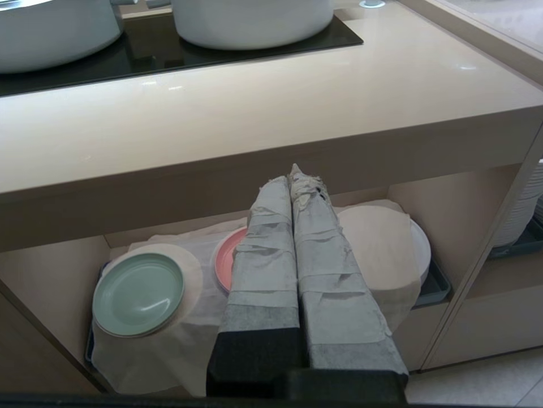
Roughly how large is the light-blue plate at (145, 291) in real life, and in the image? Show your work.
Actual span ≈ 19.2 cm
Edge pixels: (94, 317), (182, 274)
Apparent span = sqrt((182 - 94)^2 + (317 - 274)^2) = 98 px
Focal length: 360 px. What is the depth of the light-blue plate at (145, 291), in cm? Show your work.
Depth = focal length * actual span / apparent span = 360 * 19.2 / 98 = 70.5 cm
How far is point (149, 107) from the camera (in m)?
0.517
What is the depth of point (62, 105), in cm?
54.4
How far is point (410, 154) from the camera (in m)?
0.467
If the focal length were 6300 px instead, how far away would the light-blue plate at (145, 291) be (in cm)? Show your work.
Depth = focal length * actual span / apparent span = 6300 * 19.2 / 98 = 1234.3 cm
